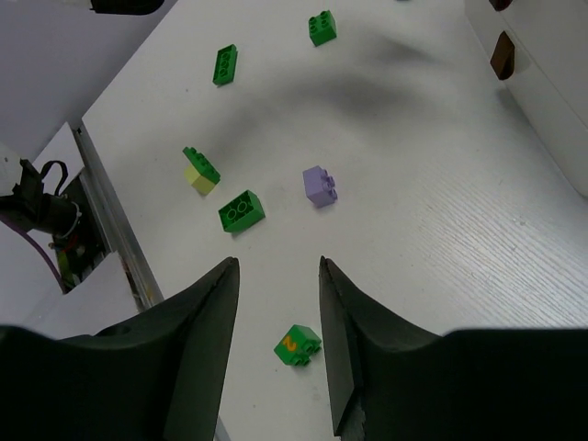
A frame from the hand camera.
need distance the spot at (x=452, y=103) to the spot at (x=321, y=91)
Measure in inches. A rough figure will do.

about 6 inches

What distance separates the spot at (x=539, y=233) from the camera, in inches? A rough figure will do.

about 11 inches

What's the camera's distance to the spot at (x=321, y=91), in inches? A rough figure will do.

about 18 inches

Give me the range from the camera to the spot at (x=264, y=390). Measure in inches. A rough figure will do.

about 14 inches

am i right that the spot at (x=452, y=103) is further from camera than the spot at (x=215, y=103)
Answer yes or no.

no

